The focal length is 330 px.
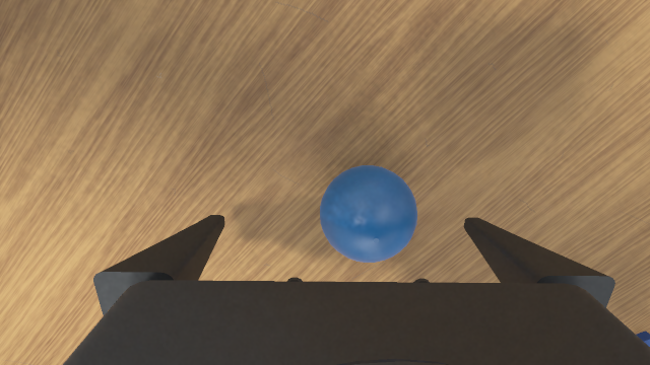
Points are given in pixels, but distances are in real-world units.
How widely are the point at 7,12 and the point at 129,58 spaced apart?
43 mm

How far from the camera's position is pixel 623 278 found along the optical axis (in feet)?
0.604

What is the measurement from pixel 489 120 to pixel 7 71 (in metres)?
0.195

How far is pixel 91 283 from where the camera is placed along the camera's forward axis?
17.2 centimetres

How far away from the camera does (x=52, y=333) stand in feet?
0.606

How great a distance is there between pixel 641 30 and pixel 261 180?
0.545 feet

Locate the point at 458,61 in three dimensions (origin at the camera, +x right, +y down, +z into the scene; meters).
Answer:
(0.054, -0.049, 0.134)

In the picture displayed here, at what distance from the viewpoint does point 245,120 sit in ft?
0.460

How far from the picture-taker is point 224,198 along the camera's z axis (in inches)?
6.09

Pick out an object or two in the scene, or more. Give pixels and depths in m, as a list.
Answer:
- ball [368,214]: 0.118 m

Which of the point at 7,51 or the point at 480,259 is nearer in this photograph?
the point at 7,51

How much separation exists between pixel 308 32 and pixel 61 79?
0.099 meters

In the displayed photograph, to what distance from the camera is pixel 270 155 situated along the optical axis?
0.482 ft

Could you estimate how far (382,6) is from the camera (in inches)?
4.90

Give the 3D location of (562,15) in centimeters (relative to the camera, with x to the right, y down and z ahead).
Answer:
(9.1, -6.4, 12.8)

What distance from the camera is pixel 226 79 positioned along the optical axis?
0.133m

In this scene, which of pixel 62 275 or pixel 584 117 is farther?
pixel 62 275
